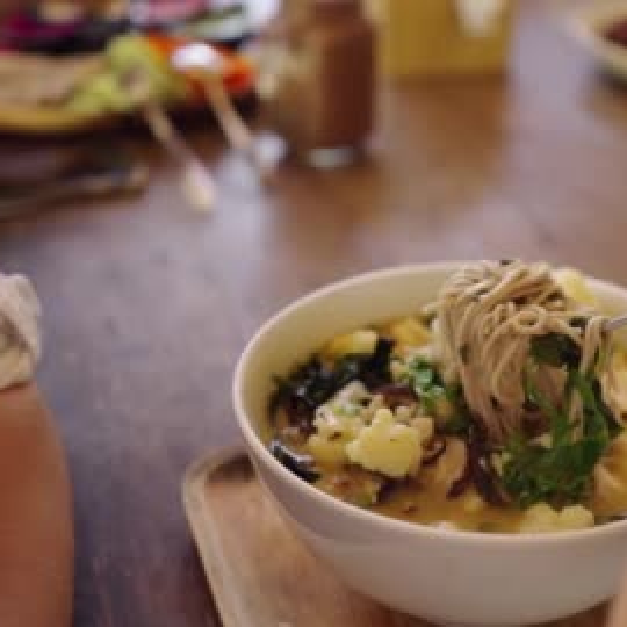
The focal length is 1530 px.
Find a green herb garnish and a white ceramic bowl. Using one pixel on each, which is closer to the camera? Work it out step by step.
Green herb garnish: pixel (560, 444), depth ≈ 58.1 cm
White ceramic bowl: pixel (428, 551), depth ≈ 52.1 cm
Depths: 52.1 < 58.1
Closer: white ceramic bowl
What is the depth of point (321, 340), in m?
0.671
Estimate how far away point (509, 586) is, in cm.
53.1
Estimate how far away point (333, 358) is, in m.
0.663
